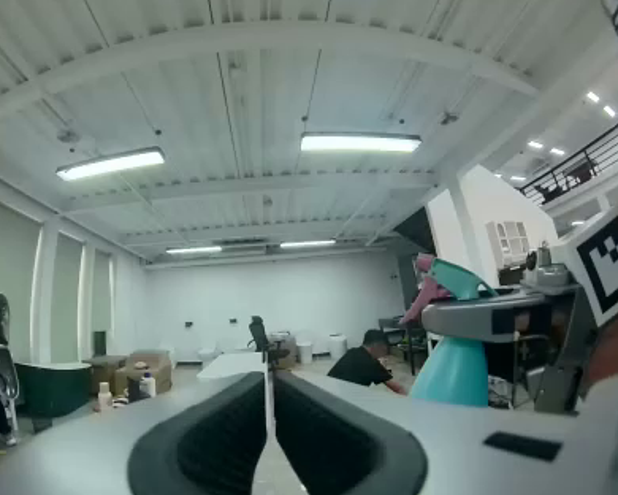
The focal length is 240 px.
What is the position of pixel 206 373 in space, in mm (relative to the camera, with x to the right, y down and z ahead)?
(-1090, 1426, 2300)

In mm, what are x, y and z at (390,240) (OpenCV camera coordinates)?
(2044, -175, 5965)

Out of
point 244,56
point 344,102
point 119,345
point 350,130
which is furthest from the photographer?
point 119,345

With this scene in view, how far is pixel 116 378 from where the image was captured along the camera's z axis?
7.704ft

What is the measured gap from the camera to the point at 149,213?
3295mm

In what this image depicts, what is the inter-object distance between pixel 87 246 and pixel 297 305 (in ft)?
14.418

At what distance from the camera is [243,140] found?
87.96 inches

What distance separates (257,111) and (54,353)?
4.152m

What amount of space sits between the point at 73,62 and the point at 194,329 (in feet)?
16.568

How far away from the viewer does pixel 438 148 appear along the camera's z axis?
2.826 m

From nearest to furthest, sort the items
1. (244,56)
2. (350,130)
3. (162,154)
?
(244,56) → (162,154) → (350,130)

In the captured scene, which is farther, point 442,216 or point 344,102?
point 442,216

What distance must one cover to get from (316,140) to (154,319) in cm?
506.8

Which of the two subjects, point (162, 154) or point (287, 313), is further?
point (287, 313)

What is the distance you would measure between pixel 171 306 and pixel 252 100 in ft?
15.364

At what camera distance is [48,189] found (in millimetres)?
1963

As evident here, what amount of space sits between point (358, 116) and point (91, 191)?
3.489 metres

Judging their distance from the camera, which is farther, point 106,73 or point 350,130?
point 350,130

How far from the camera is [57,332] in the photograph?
218.0 cm

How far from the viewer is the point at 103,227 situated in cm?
326.1

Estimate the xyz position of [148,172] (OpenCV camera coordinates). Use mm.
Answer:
(-1880, -917, 2343)

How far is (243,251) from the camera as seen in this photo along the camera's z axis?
199.31 inches

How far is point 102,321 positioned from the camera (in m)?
3.281
